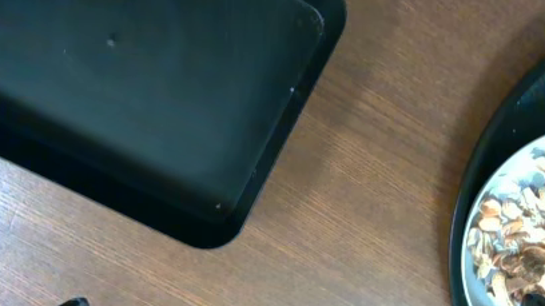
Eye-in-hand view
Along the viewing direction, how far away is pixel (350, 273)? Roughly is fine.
319 mm
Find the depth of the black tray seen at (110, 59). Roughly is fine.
306 mm
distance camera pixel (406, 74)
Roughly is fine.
307 mm
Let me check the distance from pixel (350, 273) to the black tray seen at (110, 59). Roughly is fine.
228 mm
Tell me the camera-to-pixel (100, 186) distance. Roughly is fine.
305 mm
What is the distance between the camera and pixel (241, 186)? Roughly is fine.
313 mm
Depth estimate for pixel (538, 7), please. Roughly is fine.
302 mm
